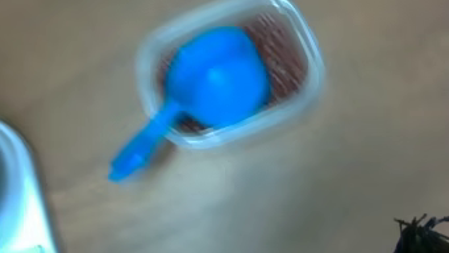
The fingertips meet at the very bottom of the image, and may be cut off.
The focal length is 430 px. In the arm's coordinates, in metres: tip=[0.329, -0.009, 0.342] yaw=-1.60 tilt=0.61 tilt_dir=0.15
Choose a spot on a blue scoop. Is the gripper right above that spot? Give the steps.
Blue scoop: at (216, 77)
Where the gripper would land: (231, 185)
Error right in the image ≈ -0.010 m
Error up in the image ≈ 0.095 m
Image right, in the arm's axes = (cos(yaw), sin(yaw)) = (cos(-1.60), sin(-1.60)) = (-0.029, -1.000)
Image up, in the arm's axes = (-sin(yaw), cos(yaw)) = (1.000, -0.029)
Move = error right * image right + error up * image up = -0.010 * (-0.029, -1.000) + 0.095 * (1.000, -0.029) = (0.095, 0.007) m
New position = tip + move = (0.329, -0.009) + (0.095, 0.007) = (0.424, -0.002) m
Distance to move = sqrt(0.095^2 + 0.007^2) = 0.095 m
Lined up (within 0.02 m)? 0.095 >= 0.02, so no
